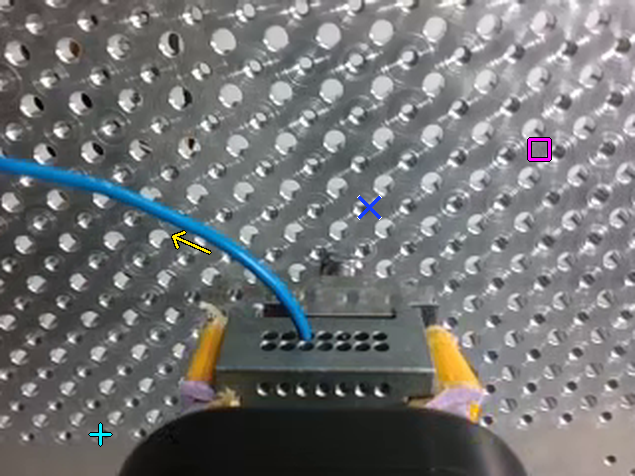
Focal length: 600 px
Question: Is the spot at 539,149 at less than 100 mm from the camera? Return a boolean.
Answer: False

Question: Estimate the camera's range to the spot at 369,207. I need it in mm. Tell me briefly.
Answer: Roughly 260 mm from the viewpoint.

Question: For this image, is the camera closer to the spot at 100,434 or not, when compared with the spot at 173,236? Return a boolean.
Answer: False

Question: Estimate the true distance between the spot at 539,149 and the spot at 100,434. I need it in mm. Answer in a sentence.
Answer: My estimate is 260 mm.

